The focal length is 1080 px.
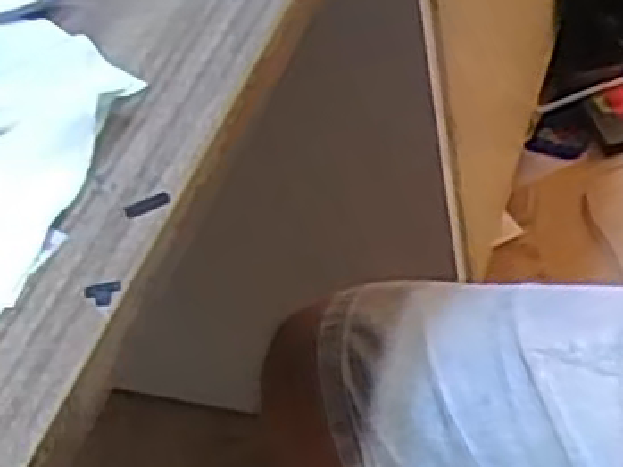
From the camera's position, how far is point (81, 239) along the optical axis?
1.031 feet

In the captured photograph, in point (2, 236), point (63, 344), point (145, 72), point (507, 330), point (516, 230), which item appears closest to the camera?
point (63, 344)

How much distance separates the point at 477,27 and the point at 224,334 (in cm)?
51.4

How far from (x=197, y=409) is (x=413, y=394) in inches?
28.06

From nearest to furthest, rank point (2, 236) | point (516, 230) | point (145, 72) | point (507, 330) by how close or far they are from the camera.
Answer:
point (2, 236) < point (145, 72) < point (507, 330) < point (516, 230)

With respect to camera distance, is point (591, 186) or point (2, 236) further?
point (591, 186)

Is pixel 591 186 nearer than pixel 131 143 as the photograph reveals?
No

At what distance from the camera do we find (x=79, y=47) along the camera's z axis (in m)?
0.370

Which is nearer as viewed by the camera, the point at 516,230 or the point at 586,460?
the point at 586,460

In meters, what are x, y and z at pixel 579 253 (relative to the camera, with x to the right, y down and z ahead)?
(0.327, 0.025, 1.307)

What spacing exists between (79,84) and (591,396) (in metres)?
0.237

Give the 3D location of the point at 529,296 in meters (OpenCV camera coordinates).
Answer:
(0.103, 0.030, 0.509)

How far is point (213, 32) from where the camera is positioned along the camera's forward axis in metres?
0.371

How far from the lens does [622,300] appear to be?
479 mm

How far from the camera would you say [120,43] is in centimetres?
37.6

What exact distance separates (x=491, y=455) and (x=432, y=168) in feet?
1.774

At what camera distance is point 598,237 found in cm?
131.3

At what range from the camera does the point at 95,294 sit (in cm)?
29.7

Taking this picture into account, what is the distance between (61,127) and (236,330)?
672 millimetres

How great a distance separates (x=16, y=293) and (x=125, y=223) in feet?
0.115

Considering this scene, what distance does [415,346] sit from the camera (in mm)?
501

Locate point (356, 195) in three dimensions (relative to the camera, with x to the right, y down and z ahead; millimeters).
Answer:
(40, -34, 970)

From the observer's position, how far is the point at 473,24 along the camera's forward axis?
1267 mm
